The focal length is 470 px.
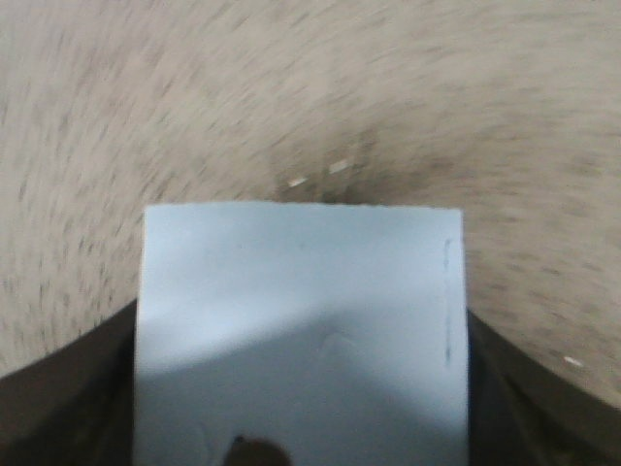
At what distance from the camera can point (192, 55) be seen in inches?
7.68

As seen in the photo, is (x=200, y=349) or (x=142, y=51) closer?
(x=200, y=349)

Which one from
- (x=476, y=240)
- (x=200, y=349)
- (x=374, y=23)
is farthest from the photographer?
(x=374, y=23)

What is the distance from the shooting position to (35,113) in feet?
0.640

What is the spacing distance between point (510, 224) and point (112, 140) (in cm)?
15.6

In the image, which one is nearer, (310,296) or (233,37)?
(310,296)

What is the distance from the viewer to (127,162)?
18.8 cm

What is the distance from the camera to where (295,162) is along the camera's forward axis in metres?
0.183

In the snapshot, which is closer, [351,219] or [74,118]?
[351,219]

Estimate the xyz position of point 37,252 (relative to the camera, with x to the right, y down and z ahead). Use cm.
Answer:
(-10.5, 1.6, 18.4)

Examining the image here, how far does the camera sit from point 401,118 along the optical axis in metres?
0.184

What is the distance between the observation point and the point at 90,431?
0.077m

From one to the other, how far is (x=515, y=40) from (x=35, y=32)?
0.197 m

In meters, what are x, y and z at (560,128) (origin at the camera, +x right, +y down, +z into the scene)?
(0.093, -0.031, 0.178)

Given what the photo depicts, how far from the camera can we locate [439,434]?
0.084 metres

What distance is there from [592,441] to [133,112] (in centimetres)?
18.3

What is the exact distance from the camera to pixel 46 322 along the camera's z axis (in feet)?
0.585

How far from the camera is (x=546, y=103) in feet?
0.593

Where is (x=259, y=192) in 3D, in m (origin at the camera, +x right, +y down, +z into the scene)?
(-0.020, -0.007, 0.182)

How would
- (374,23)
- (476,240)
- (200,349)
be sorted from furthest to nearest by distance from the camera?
(374,23) > (476,240) > (200,349)

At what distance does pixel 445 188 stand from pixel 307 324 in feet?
0.358

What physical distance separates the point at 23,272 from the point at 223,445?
5.51 inches

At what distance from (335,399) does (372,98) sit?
0.428 ft
